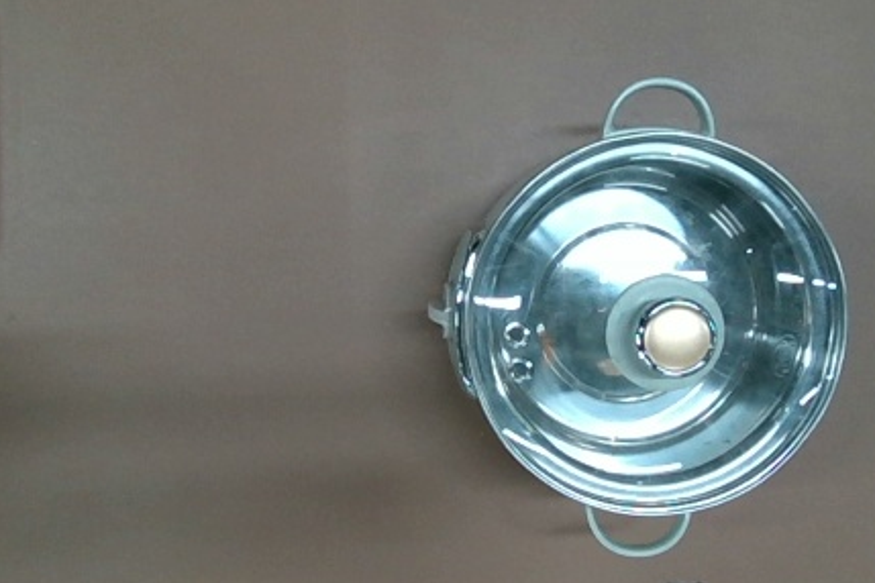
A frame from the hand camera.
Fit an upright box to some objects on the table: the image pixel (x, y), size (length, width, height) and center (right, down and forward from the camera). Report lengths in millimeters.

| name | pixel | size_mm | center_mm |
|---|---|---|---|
| silver pot with lid | [653, 323] | [283, 245, 181] | [153, 37, 522] |

